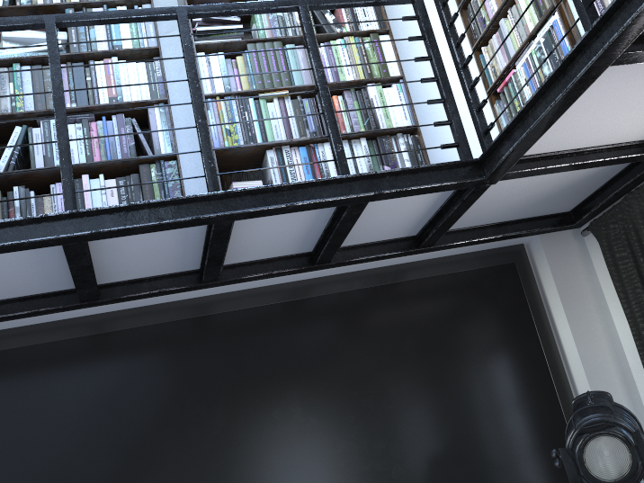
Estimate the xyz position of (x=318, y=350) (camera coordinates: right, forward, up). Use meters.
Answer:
(-0.01, 3.88, -0.52)

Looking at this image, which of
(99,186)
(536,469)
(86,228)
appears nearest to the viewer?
(86,228)

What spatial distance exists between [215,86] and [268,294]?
1039mm

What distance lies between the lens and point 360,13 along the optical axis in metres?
4.12

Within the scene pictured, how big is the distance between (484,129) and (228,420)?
5.69ft

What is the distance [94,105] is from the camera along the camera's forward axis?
11.9 ft

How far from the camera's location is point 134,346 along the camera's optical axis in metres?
3.72

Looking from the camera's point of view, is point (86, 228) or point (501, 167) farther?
point (501, 167)

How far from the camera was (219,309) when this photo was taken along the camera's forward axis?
385 cm

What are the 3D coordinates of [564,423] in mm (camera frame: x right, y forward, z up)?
(1195, 3988, -891)

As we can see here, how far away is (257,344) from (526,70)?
191 cm

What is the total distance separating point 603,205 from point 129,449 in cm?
250

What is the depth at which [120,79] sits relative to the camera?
3723 millimetres

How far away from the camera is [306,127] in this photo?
3825 mm

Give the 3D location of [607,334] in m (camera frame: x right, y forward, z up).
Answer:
(1.45, 4.07, -0.47)

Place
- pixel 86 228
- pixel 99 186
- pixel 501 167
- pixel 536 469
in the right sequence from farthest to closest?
pixel 536 469, pixel 99 186, pixel 501 167, pixel 86 228

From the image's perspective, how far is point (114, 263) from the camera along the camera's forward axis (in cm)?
336

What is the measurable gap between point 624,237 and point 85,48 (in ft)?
8.83

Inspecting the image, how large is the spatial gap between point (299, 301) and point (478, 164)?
122 centimetres

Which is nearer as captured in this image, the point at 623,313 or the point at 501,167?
the point at 501,167

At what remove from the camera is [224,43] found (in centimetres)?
388

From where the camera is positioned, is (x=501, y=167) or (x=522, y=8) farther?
(x=522, y=8)

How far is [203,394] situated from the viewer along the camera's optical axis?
371 centimetres
